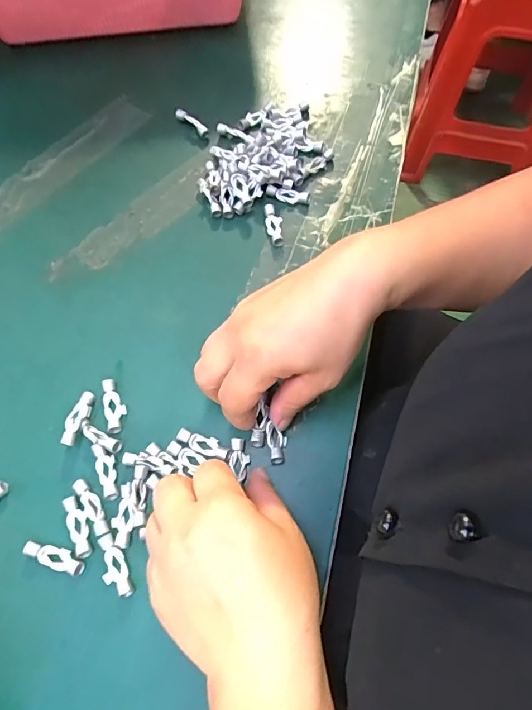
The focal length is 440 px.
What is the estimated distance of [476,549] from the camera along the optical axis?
145 mm

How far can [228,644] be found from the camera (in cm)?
19.1

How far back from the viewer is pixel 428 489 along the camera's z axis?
176 mm

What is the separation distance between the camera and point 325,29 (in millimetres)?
446

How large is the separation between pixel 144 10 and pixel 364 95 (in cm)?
22.5

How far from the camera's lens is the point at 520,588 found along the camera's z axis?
0.129m

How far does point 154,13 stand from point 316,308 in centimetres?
38.5

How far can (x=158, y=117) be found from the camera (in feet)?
1.367

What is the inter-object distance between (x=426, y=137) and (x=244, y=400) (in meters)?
1.216

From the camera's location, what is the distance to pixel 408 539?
174mm

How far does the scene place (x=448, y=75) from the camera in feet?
3.521

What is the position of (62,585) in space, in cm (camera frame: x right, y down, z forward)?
(-12.2, 13.8, 26.6)

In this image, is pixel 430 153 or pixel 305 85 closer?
pixel 305 85

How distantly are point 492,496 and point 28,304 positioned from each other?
13.25 inches

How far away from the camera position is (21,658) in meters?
0.253

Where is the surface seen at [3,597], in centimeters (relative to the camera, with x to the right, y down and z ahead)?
(-15.8, 14.6, 26.6)

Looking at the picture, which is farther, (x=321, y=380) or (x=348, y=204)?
(x=348, y=204)

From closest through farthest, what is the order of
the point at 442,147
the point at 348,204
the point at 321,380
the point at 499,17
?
1. the point at 321,380
2. the point at 348,204
3. the point at 499,17
4. the point at 442,147

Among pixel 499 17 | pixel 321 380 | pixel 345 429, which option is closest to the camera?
pixel 321 380

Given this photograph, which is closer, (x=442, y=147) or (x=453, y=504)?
(x=453, y=504)

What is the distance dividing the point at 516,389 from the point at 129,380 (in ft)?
0.797

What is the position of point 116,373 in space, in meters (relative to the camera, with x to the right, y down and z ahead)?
(-0.108, 0.014, 0.321)

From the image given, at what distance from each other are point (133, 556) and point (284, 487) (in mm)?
102
